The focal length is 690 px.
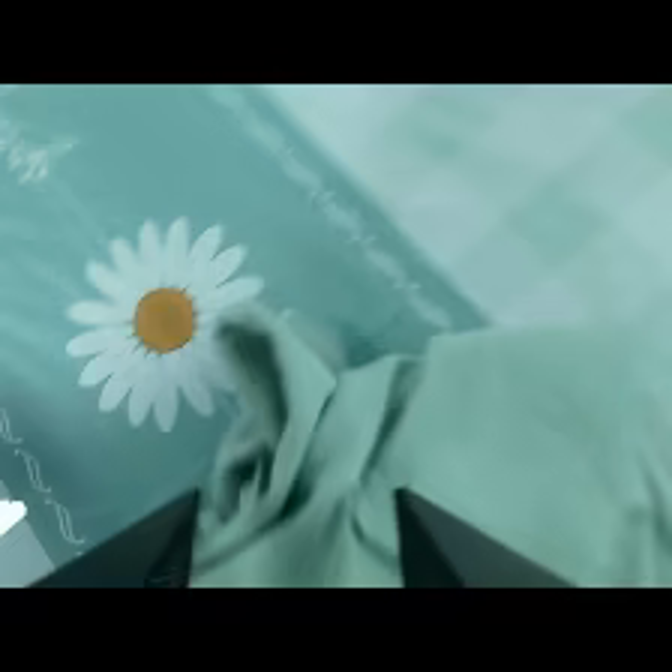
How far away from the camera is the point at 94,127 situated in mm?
337

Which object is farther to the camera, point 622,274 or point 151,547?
point 622,274

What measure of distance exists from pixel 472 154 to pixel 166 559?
272 millimetres

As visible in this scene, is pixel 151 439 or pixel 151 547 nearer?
pixel 151 547

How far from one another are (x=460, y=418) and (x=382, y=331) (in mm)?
54

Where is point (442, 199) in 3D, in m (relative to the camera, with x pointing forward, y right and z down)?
(0.341, 0.075, -0.087)

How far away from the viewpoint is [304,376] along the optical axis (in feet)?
0.948

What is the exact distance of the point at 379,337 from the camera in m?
0.323

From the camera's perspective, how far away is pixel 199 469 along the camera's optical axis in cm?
31.8

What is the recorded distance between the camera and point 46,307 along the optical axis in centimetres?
33.6

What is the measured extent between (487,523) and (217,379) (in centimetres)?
13.7

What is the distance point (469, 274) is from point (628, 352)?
7.9cm

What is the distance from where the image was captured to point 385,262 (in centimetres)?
32.5

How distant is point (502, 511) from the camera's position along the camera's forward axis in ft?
0.996

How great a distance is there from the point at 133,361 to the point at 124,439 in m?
0.038

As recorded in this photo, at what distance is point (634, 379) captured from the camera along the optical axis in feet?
1.020

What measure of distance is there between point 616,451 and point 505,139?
0.521 feet

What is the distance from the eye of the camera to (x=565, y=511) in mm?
306

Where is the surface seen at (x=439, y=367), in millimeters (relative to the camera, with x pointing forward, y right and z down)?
(308, 66, -3)

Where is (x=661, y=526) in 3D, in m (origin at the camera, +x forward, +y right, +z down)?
(0.304, 0.163, 0.067)
